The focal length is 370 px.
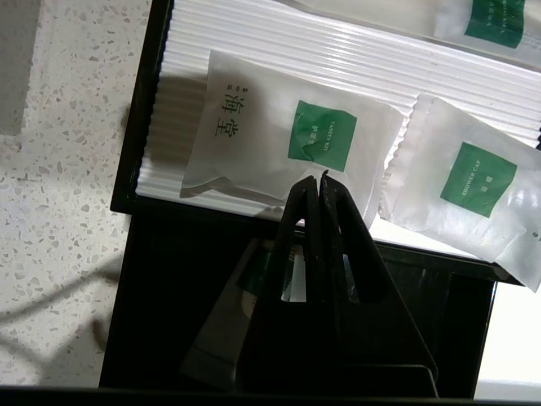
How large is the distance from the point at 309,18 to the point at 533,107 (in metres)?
0.13

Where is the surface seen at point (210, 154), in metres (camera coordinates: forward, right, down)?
(0.170, -0.027, -0.022)

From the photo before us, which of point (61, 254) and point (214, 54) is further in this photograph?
point (61, 254)

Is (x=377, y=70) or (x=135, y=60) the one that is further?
(x=135, y=60)

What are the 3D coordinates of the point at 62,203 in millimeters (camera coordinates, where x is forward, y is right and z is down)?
(233, -128, 0)

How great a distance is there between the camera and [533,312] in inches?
15.62

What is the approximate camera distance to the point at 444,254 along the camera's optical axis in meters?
0.18

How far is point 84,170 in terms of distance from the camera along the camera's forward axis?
234 mm

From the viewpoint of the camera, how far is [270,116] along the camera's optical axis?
0.17 meters

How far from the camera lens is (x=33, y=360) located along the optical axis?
23.2 centimetres

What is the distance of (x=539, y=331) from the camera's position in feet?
1.29

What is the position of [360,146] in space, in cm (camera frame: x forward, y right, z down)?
(17.5, 4.3, -2.7)

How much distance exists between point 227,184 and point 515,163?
0.14 metres

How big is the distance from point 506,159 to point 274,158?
11.4 centimetres

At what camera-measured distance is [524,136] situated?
18.9 cm

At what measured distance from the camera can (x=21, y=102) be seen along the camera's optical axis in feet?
0.76

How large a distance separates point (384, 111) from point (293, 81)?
0.05 metres

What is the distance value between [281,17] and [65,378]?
24.8cm

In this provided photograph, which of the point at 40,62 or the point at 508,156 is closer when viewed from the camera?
the point at 508,156

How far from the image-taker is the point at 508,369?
38.4cm

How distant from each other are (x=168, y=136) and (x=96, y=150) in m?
0.08
